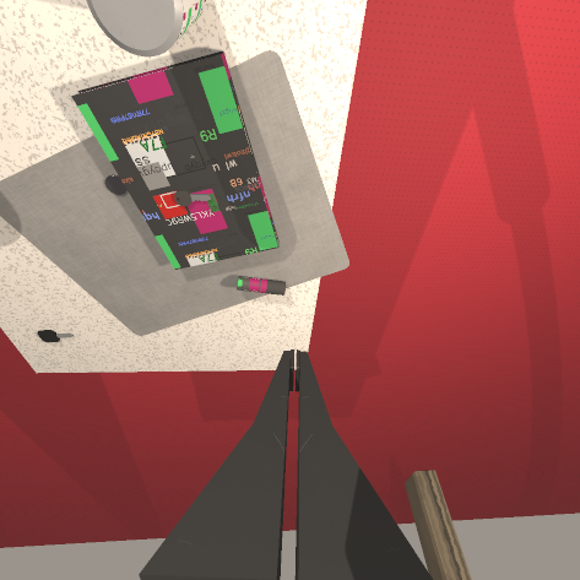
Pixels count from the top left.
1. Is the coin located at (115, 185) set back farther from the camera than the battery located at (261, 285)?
No.
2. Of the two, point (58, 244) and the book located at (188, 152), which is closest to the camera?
The book located at (188, 152).
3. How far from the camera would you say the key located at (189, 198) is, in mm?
Approx. 407 mm.
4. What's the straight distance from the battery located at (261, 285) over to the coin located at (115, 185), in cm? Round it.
Approx. 22 cm.
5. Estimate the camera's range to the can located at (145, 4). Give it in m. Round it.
Approx. 0.21 m.
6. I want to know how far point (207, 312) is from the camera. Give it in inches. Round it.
Approx. 22 in.
